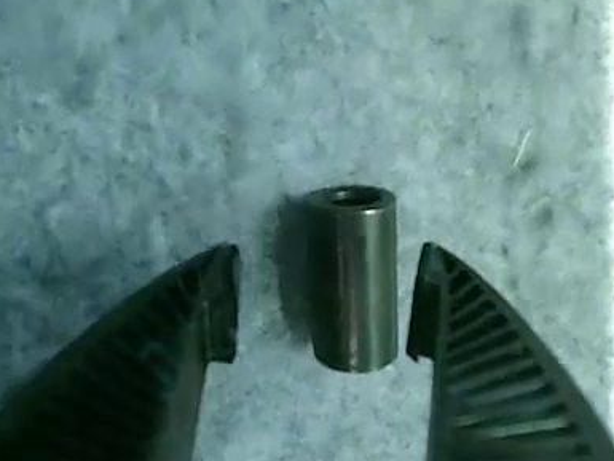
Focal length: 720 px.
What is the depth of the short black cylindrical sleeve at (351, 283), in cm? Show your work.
Actual size ~ 3.8 cm
Endpoints: (350, 185), (353, 372)
Size in the image = sqrt((353 - 350)**2 + (372 - 185)**2) = 187 px
Distance from the camera = focal length * actual size / size in the image = 720 * 3.8 / 187 = 14.6 cm
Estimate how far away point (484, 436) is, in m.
0.083
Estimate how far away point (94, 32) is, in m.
0.137
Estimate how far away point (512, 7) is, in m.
0.160
